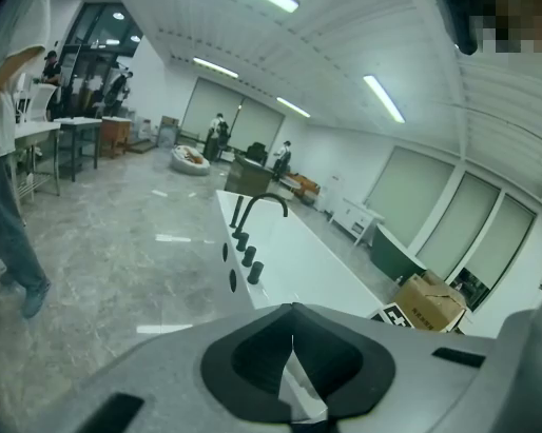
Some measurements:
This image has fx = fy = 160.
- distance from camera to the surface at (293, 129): 599.3 centimetres
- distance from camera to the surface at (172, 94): 422.2 centimetres
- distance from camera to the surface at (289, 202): 411.6 centimetres
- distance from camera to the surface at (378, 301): 71.9 centimetres
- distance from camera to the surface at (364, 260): 262.1 centimetres
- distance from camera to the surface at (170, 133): 448.6 centimetres
